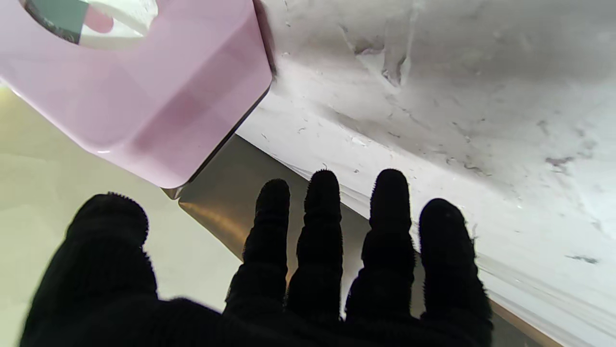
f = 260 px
the spot at pixel (552, 228) depth (from camera): 0.14m
the spot at pixel (554, 17) depth (from camera): 0.07m
the spot at pixel (513, 93) depth (from camera): 0.09m
the spot at pixel (464, 244) depth (from camera): 0.09m
